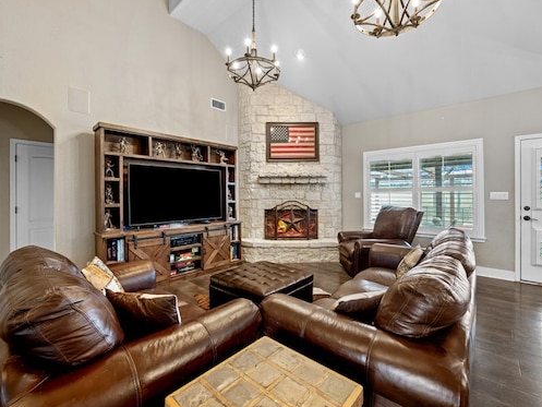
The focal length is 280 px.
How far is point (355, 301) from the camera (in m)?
1.469
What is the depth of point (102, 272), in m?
1.912
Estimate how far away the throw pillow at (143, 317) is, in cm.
132.0
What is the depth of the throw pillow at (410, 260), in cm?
235.2
